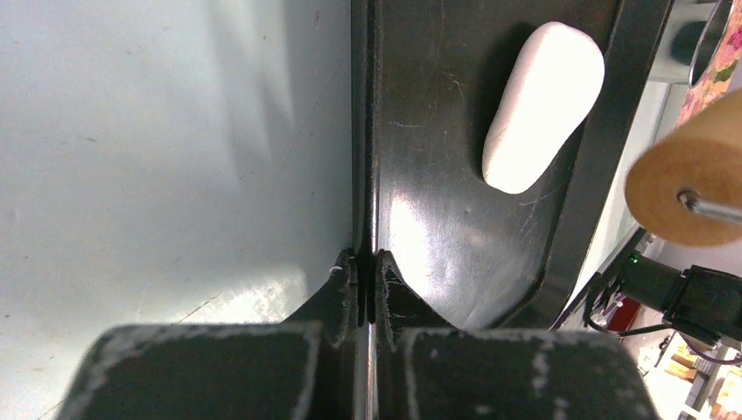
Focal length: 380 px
Quick question, how long is the white dough near (555, 82) in m? Just the number.
0.082
Depth comparison between the white dough near (555, 82) and the black tray near (487, 247): which is farther?
black tray
Distance from the wooden roller near (691, 162) to the black tray near (487, 247) in m? Just the number.
0.123
